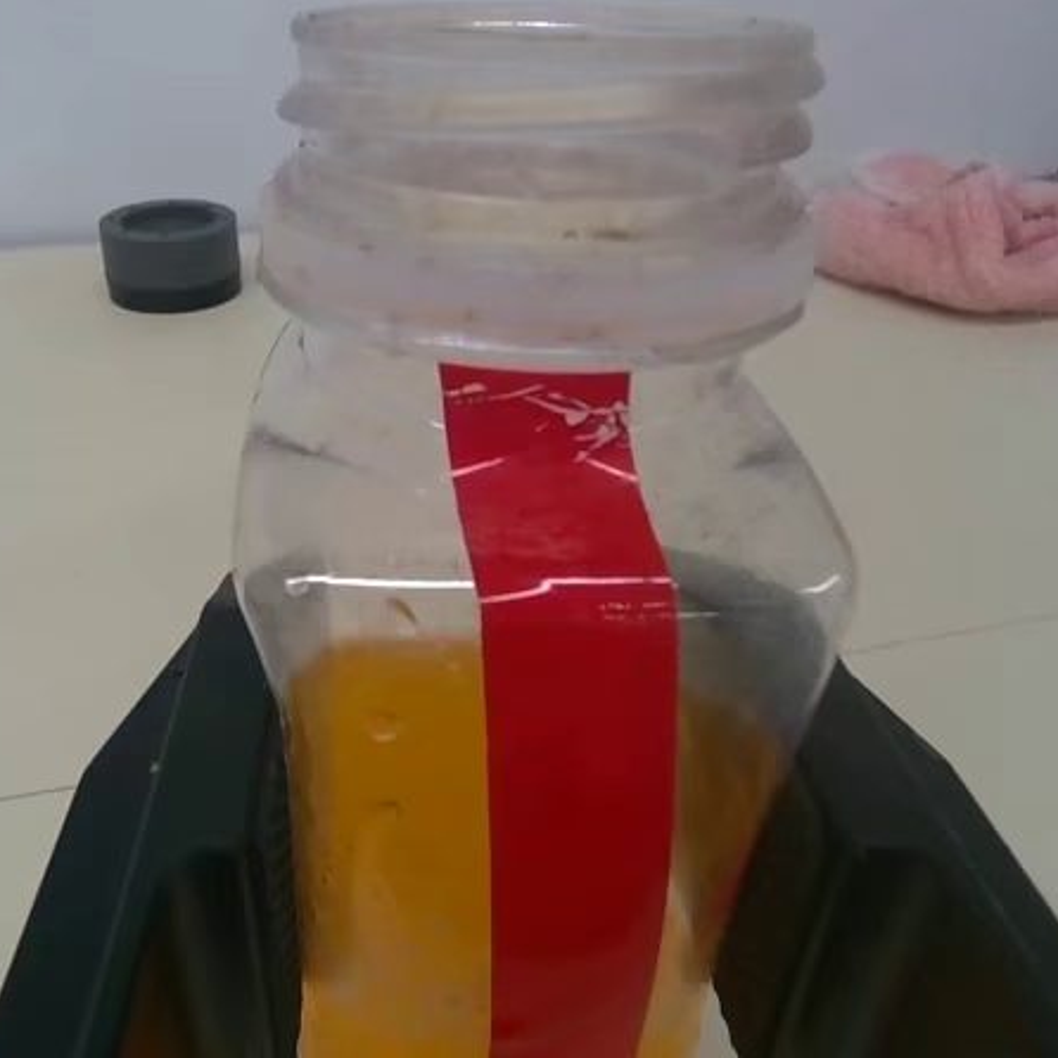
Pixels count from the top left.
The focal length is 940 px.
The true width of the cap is 59 mm.
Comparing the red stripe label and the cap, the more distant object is the cap.
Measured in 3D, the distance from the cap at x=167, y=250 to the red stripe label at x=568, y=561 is 385 mm.
